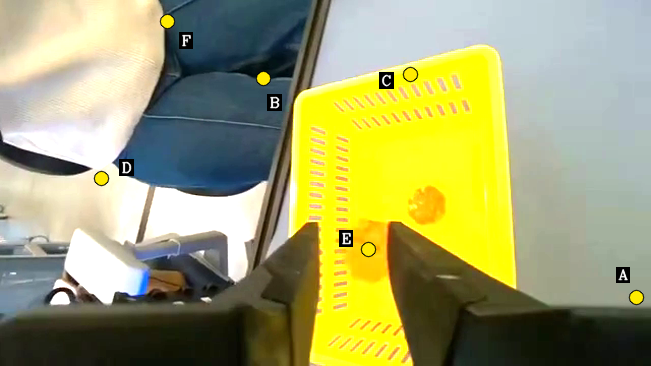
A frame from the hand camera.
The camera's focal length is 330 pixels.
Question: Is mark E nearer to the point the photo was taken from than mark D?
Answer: yep

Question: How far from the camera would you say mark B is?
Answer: That's 59.8 centimetres.

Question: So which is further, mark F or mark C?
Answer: My answer is mark F.

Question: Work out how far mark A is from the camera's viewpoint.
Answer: It's about 14.6 centimetres away.

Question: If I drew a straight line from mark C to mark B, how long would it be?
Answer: It comes to 47.7 centimetres.

